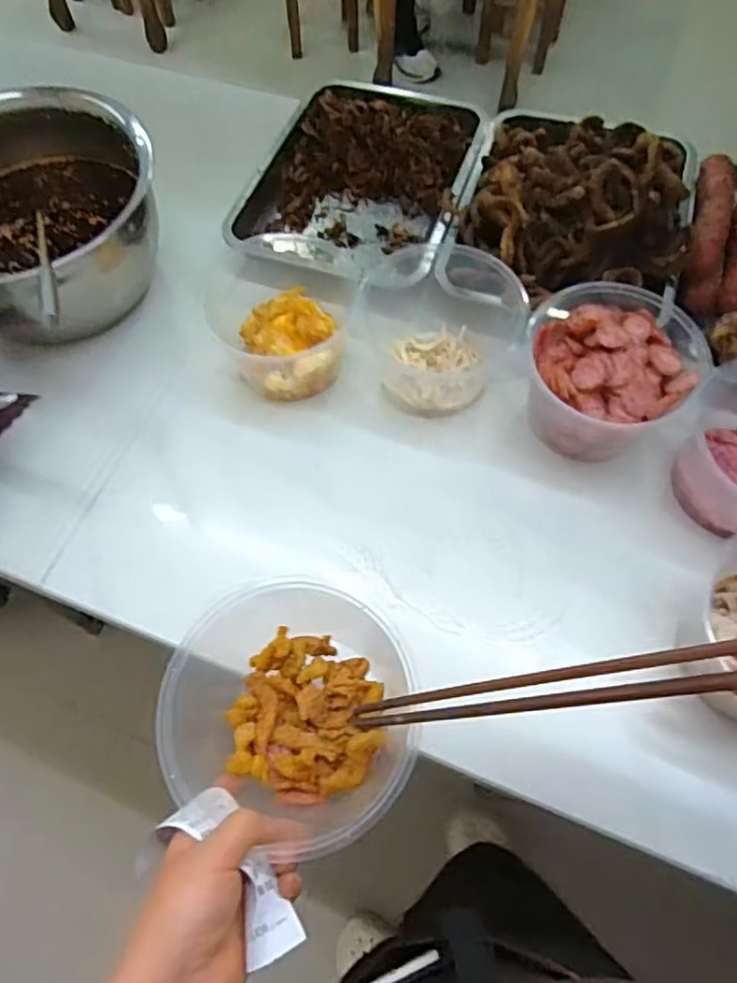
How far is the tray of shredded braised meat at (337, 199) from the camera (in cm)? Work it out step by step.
Endpoints: (224, 240), (481, 119)
Real span ≈ 37.6 cm
Span in pixels = √((481 - 224)² + (240 - 119)²) = 284 px
Focal length ≈ 620 px
Depth = focal length × real span / span in pixels = 620 × 37.6 / 284 = 82.1 cm
